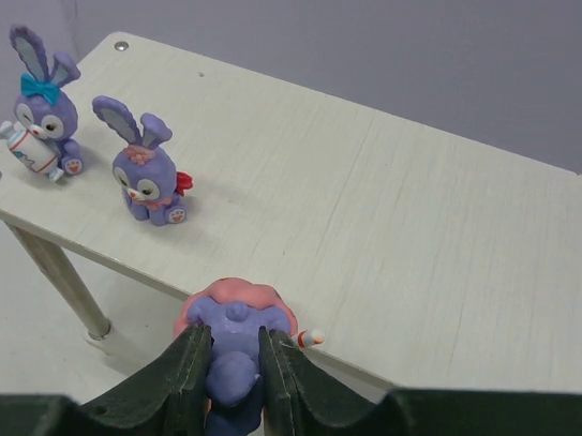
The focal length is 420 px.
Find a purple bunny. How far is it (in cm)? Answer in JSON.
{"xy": [151, 182], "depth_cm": 22.4}
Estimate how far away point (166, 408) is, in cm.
7.2
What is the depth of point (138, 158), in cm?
21.7
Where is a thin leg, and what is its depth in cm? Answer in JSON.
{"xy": [47, 254], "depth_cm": 35.2}
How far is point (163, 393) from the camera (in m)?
0.077
